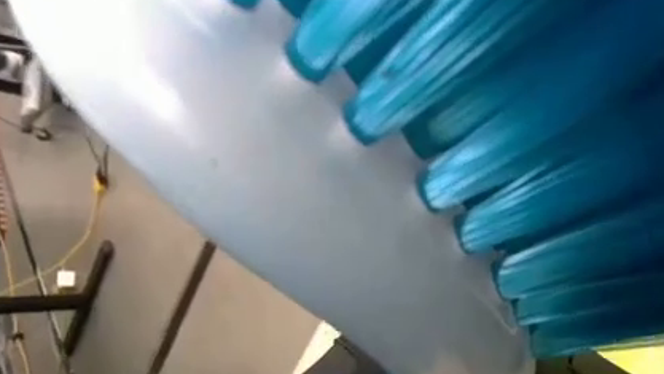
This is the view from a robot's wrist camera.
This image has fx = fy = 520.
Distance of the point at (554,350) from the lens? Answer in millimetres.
The depth of the point at (554,350) is 65 mm.
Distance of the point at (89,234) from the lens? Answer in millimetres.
The depth of the point at (89,234) is 2878 mm.
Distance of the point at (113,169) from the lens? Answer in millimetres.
The depth of the point at (113,169) is 2727 mm.
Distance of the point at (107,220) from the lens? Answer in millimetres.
The depth of the point at (107,220) is 2728 mm.
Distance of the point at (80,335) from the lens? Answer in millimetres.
The depth of the point at (80,335) is 2878 mm.
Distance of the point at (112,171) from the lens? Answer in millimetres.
The depth of the point at (112,171) is 2742 mm.
